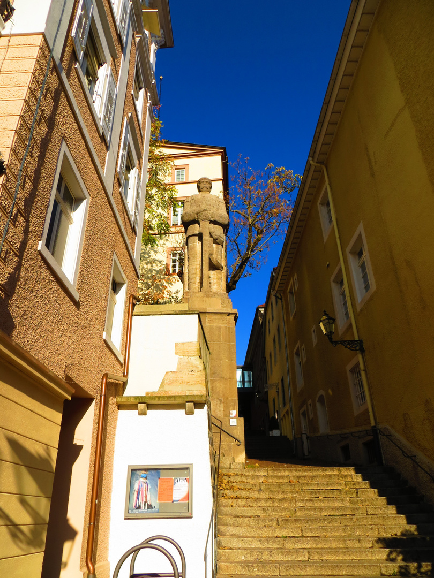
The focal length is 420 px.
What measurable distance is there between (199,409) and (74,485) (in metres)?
2.14

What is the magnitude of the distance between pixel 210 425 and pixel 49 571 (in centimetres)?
325

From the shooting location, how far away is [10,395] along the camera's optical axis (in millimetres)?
3852

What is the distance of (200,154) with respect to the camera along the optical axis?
28.5 metres

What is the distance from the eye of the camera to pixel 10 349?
3.73 m

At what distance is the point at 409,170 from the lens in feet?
28.1

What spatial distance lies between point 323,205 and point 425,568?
38.7ft

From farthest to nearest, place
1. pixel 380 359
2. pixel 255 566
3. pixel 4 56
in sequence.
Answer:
pixel 380 359 > pixel 255 566 > pixel 4 56

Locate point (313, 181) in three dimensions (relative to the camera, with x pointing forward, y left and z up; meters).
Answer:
(15.45, -3.52, 3.94)

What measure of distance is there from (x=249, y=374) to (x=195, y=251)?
3044 centimetres

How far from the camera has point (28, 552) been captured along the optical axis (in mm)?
4004

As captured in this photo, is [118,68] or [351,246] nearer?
[118,68]

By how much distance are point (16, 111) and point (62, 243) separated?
74.0 inches

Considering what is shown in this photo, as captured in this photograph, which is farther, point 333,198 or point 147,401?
point 333,198

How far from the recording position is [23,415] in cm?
409

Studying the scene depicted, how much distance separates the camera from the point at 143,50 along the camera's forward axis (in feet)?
37.8

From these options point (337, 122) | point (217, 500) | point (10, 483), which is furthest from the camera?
point (337, 122)

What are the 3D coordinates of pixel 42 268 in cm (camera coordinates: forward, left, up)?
(466, 193, 23)

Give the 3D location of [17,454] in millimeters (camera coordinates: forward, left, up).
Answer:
(3918, 1849, -1541)

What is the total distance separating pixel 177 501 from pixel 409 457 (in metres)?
5.15

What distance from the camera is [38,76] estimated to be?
4688 mm

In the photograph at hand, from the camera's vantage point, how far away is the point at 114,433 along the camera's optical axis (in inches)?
267

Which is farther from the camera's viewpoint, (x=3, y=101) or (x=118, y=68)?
(x=118, y=68)
